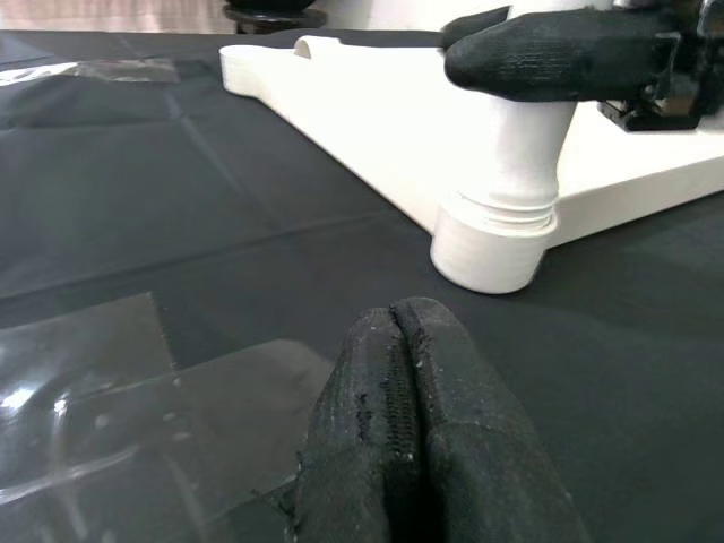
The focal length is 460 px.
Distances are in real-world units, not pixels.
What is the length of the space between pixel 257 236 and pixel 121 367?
11.3cm

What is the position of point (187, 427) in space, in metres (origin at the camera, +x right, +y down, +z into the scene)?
(-0.062, 0.055, 0.170)

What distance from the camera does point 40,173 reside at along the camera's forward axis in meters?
0.310

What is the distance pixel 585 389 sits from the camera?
206 mm

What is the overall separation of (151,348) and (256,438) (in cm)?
6.4

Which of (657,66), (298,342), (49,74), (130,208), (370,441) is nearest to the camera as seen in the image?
(370,441)

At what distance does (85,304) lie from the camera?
0.706 feet

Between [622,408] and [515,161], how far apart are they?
0.384ft

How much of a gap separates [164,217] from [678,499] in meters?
0.286

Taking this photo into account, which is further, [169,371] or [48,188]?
[48,188]

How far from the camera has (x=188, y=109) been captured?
0.423 metres

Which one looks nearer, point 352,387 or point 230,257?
point 352,387

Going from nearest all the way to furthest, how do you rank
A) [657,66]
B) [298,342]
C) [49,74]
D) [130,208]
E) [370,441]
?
[370,441] < [657,66] < [298,342] < [130,208] < [49,74]

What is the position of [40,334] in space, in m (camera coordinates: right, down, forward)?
(-0.133, 0.024, 0.197)

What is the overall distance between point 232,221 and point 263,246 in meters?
0.032

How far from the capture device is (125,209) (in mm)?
288

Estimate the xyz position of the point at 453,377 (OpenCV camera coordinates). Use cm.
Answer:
(1.4, 1.5, 6.8)

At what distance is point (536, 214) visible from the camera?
0.728 ft

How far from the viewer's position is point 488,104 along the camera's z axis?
0.664ft

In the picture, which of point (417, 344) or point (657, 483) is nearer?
point (417, 344)

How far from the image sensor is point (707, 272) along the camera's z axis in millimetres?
293

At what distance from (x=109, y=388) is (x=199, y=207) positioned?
14.5cm

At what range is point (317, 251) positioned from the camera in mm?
273
